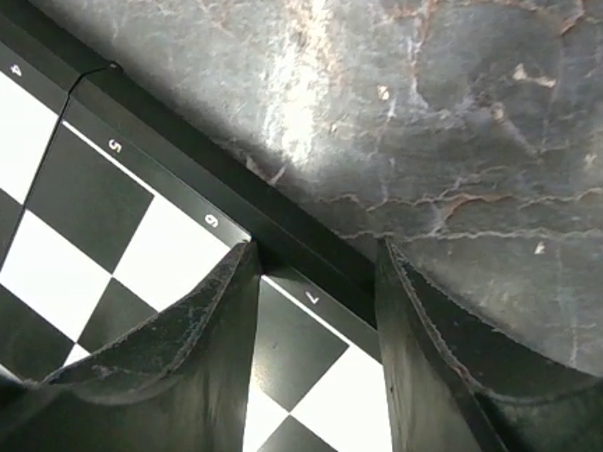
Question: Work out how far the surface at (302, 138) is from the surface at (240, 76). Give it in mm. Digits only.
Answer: 22

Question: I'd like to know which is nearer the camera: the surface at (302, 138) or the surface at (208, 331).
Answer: surface at (208, 331)

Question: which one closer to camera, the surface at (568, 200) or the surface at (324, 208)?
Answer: surface at (568, 200)

